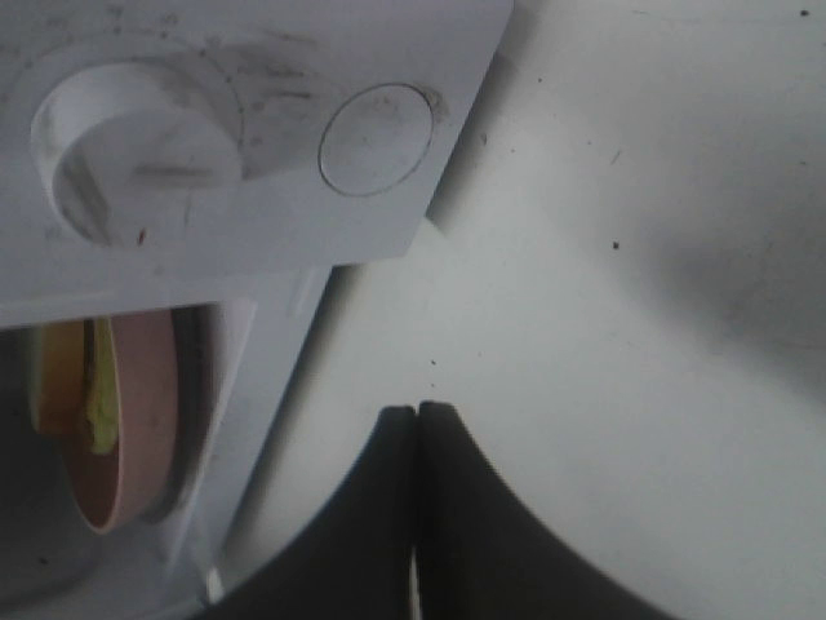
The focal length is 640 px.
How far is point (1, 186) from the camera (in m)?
0.130
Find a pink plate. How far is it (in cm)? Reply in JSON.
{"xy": [147, 416], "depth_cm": 27.8}
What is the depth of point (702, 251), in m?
0.154
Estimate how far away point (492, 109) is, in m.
0.204
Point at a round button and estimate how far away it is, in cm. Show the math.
Location: (377, 138)
Opposite edges: (324, 175), (429, 105)
Size in the image = sqrt((429 - 324)^2 + (175 - 105)^2) = 126 px
Actual size: about 3.4 cm
Depth = focal length * actual size / size in the image = 640 * 3.4 / 126 = 17.3 cm
